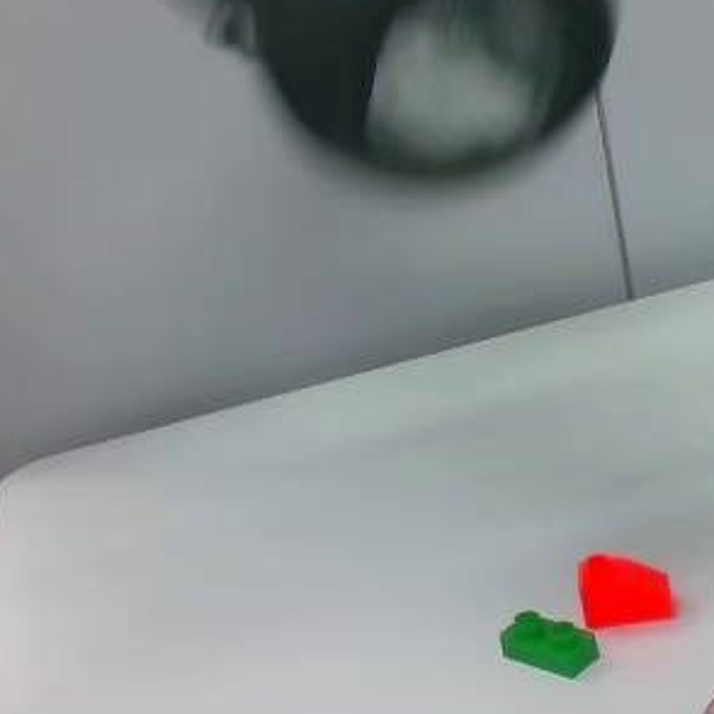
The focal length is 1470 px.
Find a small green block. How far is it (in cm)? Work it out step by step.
Location: (537, 642)
Opposite edges: (505, 629), (595, 659)
Apparent size = √((595 − 505)² + (659 − 629)²) = 95 px
Physical size ≈ 3.4 cm
Depth = focal length × physical size / apparent size = 1470 × 3.4 / 95 = 52.6 cm
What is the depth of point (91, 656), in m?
0.585
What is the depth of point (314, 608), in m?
0.586
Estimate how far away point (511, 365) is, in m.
0.786
